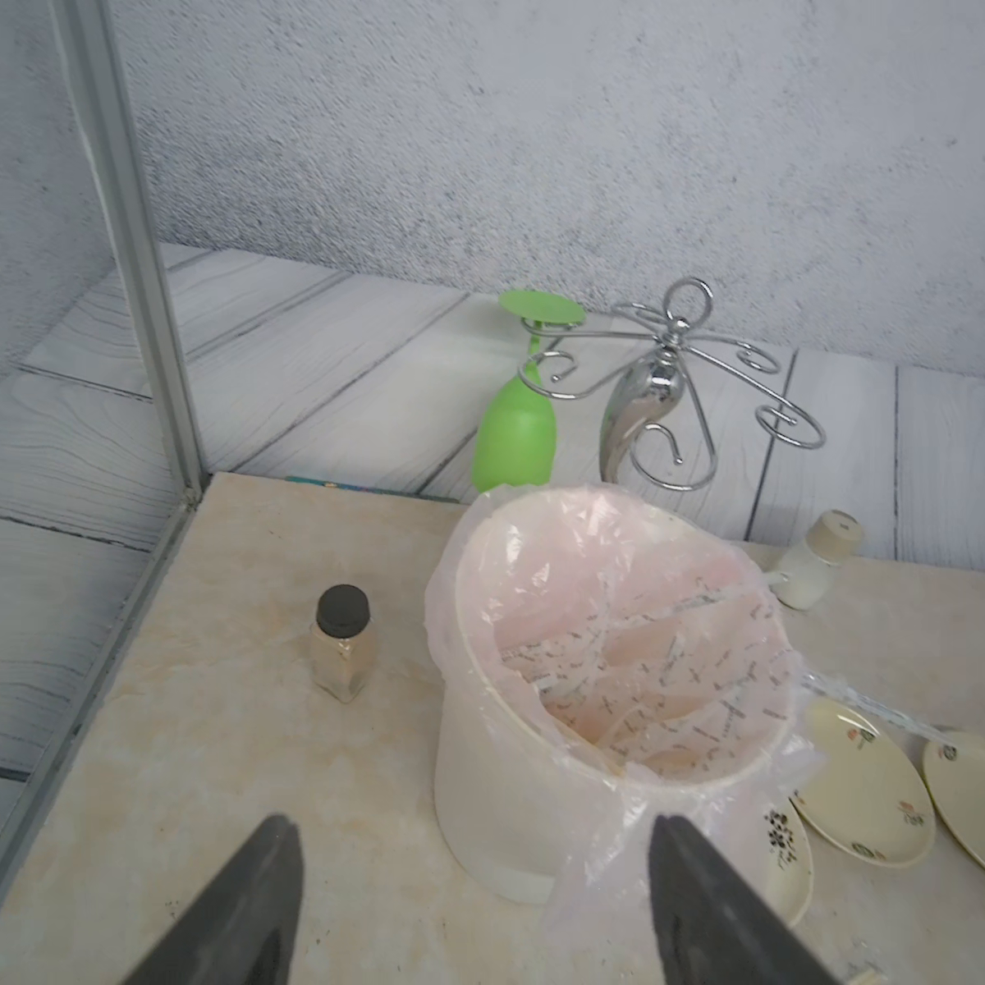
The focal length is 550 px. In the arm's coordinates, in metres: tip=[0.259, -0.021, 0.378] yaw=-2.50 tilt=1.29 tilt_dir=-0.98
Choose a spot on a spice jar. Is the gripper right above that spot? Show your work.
Spice jar: pixel (343, 649)
Going straight down, the gripper lands: below the picture
Offset right in the picture: about -0.048 m
Offset up in the picture: about 0.225 m
Picture right, in the arm's axes = (cos(yaw), sin(yaw)) = (cos(-2.50), sin(-2.50)) = (-0.801, -0.598)
Picture up, in the arm's axes = (-sin(yaw), cos(yaw)) = (0.598, -0.801)
Move = offset right * picture right + offset up * picture up = -0.048 * (-0.801, -0.598) + 0.225 * (0.598, -0.801) = (0.173, -0.152) m
Goal = tip + move = (0.259, -0.021) + (0.173, -0.152) = (0.432, -0.173) m
Distance to move = sqrt(0.173^2 + (-0.152)^2) = 0.230 m
Lined up (within 0.02 m)? 0.230 >= 0.02, so no
